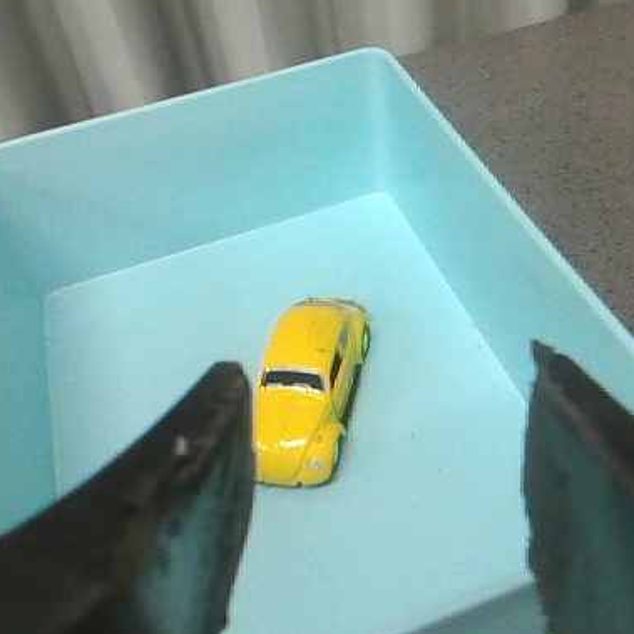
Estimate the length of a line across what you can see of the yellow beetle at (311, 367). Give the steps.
Real size ≈ 9.2 cm
Edges: (282, 486), (329, 298)
Apparent size = sqrt((329 - 282)^2 + (486 - 298)^2) = 194 px
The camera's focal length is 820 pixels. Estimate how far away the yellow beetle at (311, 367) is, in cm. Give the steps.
Distance = focal length * real size / apparent size = 820 * 9.2 / 194 = 38.9 cm
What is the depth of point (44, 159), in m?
0.42
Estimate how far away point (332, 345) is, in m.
0.38
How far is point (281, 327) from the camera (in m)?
0.39
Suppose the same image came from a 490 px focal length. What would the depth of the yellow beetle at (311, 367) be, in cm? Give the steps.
Distance = focal length * real size / apparent size = 490 * 9.2 / 194 = 23.2 cm
